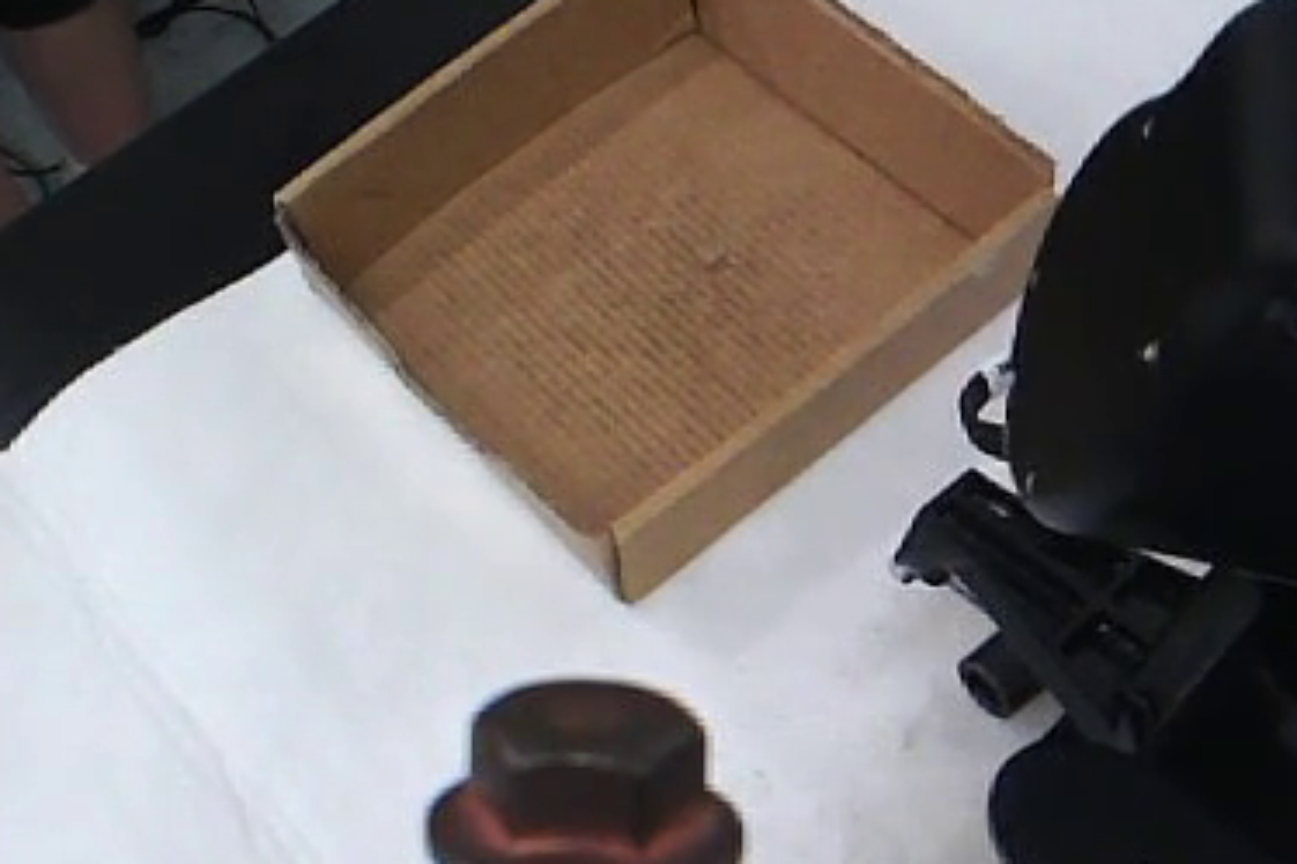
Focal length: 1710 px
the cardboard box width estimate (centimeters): 16.3
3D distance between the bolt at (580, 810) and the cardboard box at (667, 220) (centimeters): 41.8
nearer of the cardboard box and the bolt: bolt
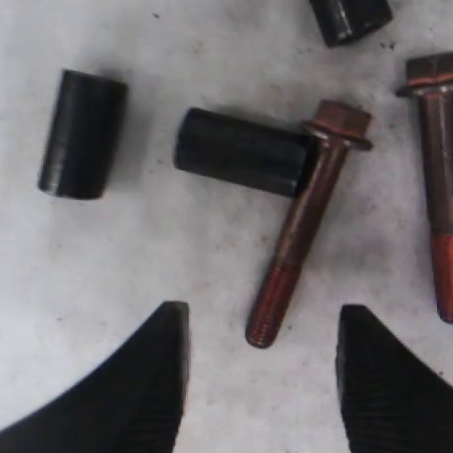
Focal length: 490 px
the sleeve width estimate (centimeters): 1.7
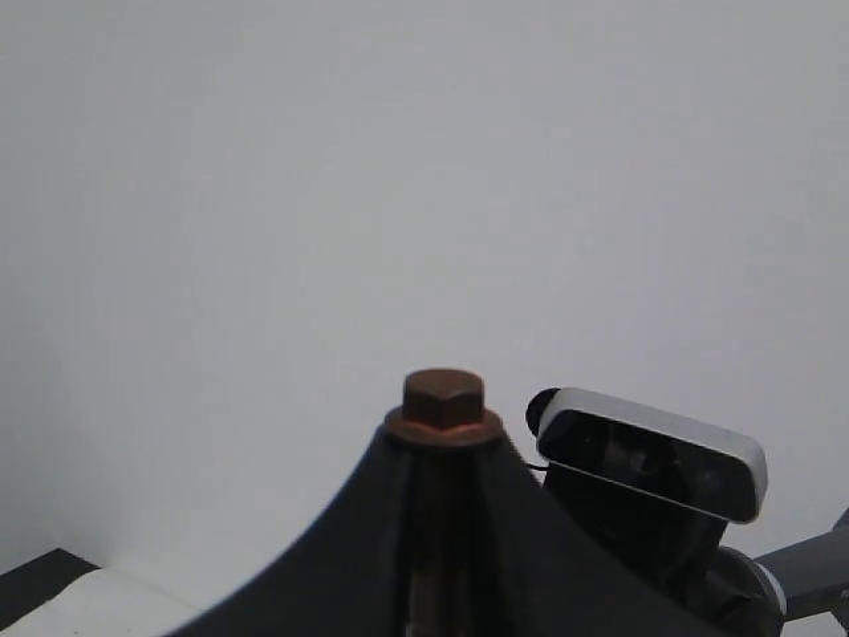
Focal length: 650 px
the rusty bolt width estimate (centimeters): 1.4
